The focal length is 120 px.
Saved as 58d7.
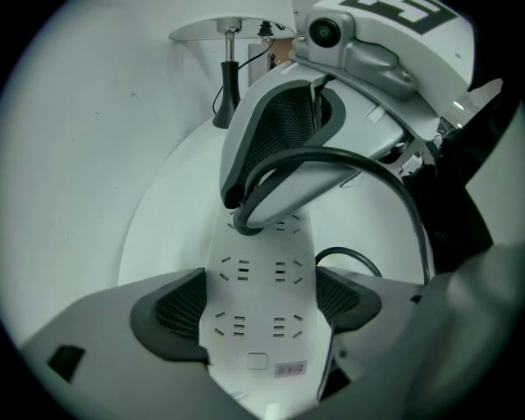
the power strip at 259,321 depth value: 8 cm
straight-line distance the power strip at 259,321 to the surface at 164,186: 20 cm
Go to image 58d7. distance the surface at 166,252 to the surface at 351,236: 22 cm
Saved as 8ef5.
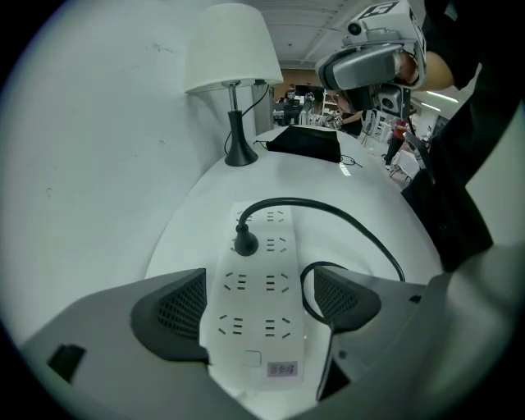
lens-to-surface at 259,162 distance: 33 cm
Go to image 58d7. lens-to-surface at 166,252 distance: 11 cm
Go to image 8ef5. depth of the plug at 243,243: 13 cm
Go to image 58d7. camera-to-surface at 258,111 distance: 6 cm
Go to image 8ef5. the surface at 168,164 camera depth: 19 cm
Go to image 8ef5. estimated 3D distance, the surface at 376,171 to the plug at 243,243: 44 cm
